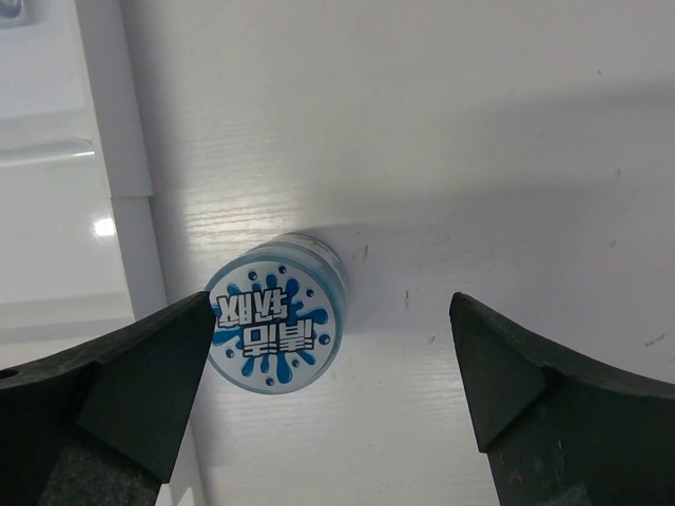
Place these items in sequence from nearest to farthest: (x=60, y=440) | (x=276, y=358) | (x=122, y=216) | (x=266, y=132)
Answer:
(x=60, y=440) → (x=276, y=358) → (x=122, y=216) → (x=266, y=132)

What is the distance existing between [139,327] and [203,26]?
0.189 m

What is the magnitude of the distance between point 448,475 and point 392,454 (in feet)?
0.125

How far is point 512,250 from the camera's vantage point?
0.778ft

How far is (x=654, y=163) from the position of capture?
0.745 ft

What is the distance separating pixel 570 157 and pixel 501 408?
0.180 metres

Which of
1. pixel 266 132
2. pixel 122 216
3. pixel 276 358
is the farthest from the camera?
pixel 266 132

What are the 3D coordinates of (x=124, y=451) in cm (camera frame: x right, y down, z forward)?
(-4.9, 4.5, 9.1)

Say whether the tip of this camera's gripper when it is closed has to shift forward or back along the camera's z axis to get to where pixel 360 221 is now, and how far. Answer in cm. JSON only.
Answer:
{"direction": "forward", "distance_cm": 8.9}

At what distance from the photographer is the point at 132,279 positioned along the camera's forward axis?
21.4 cm

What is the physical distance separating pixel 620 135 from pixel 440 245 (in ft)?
0.378

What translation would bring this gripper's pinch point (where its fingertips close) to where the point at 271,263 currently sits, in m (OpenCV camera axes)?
(-0.026, -0.014, 0.024)

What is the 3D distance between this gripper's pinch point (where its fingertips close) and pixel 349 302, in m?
0.097

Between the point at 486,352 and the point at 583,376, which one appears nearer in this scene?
the point at 583,376

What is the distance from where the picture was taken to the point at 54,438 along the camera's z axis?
7.0cm

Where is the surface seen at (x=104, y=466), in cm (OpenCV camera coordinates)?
(-5.0, 4.4, 8.4)

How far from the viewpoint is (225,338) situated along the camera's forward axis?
6.98 inches

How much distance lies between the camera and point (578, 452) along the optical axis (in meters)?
0.066

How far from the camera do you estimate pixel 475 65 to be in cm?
22.4

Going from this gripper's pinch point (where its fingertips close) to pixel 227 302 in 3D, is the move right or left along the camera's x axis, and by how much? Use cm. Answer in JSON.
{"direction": "left", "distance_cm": 4.5}

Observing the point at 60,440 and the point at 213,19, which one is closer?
the point at 60,440

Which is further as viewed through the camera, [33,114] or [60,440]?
[33,114]

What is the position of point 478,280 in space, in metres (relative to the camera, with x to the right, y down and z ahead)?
(0.076, 0.018, 0.241)

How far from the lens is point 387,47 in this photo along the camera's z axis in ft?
0.736

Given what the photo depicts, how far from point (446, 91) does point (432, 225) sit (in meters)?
0.074

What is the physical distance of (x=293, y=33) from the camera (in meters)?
0.225

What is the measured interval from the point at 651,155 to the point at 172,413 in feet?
0.864
